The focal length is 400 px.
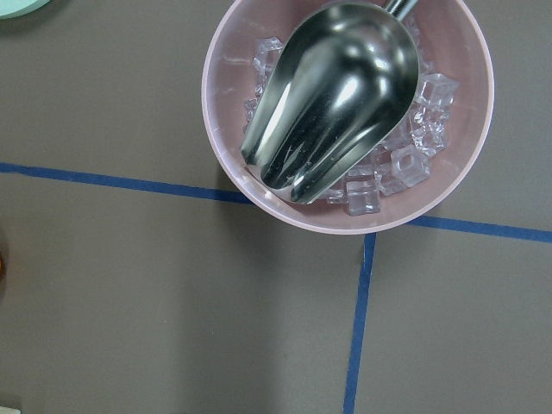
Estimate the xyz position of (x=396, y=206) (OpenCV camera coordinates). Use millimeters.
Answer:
(92, 1, 307)

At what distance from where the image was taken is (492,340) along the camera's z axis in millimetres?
356

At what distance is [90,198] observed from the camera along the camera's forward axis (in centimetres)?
38.4

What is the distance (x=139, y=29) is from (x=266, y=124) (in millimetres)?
187

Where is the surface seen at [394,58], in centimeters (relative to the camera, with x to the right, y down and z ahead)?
(8.1, -10.2, 27.5)

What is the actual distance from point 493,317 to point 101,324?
0.363 metres

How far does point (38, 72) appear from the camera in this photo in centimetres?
39.1

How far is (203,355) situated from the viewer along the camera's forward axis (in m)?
0.373

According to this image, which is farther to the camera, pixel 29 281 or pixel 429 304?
pixel 29 281

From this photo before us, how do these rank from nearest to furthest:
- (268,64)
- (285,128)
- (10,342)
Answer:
(285,128)
(268,64)
(10,342)

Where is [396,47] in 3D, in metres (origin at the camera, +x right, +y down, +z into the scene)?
(0.082, -0.109, 0.273)

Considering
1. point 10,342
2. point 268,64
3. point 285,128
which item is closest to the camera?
point 285,128

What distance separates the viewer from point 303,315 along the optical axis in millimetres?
368

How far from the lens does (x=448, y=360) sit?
35.8 cm

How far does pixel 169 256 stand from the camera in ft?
1.239

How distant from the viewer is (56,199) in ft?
1.267

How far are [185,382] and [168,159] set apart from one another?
0.692ft

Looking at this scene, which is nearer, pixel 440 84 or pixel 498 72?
pixel 440 84

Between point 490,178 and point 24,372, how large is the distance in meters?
0.475

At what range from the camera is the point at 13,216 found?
0.389 meters

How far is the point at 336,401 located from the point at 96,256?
0.862 feet

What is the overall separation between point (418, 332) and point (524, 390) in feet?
0.346

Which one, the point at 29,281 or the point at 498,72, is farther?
the point at 29,281
